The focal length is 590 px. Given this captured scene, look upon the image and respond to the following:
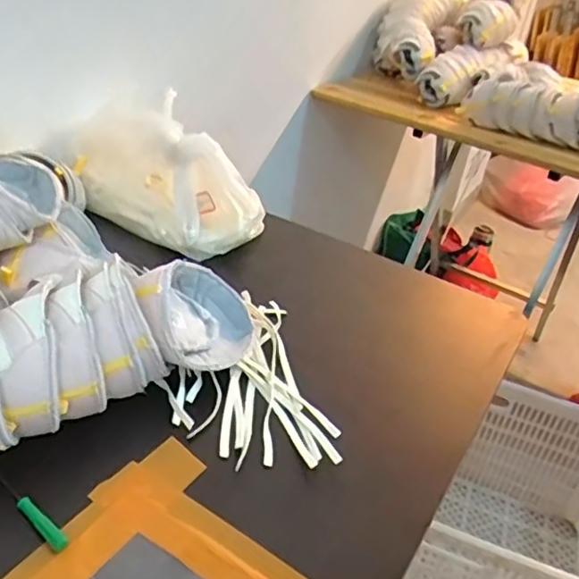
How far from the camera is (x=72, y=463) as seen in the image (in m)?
0.625

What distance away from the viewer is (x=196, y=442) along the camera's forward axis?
0.469 m

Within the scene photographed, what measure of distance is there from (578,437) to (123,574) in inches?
44.86

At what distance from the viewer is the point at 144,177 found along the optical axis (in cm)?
80.7

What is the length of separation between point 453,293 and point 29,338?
1.561ft

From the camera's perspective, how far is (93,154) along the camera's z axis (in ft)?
2.585

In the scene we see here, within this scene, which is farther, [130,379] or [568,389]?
[568,389]

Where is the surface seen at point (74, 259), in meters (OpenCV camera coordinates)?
(-0.195, -0.027, 0.539)

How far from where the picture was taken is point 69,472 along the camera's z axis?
0.623m

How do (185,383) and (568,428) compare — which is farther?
(568,428)

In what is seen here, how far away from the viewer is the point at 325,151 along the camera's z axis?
1.425 meters

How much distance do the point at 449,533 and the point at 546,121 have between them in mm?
764

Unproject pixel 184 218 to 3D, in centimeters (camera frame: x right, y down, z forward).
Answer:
(-12.4, -8.4, 70.0)

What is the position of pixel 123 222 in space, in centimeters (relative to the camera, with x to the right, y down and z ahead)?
(-20.7, -8.4, 74.0)

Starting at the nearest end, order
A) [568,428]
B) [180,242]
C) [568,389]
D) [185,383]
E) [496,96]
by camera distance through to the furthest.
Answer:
[185,383], [180,242], [496,96], [568,428], [568,389]

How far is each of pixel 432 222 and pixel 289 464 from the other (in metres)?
1.605

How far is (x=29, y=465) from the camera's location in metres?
0.611

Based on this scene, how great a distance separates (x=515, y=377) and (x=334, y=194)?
87.0 centimetres

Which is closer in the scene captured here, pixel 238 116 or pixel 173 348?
pixel 173 348

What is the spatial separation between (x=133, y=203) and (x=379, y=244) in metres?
1.495

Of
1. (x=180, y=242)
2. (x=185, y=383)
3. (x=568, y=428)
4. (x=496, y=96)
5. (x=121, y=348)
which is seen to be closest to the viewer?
(x=121, y=348)

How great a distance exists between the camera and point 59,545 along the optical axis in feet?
1.258

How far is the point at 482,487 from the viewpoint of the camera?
55.06 inches
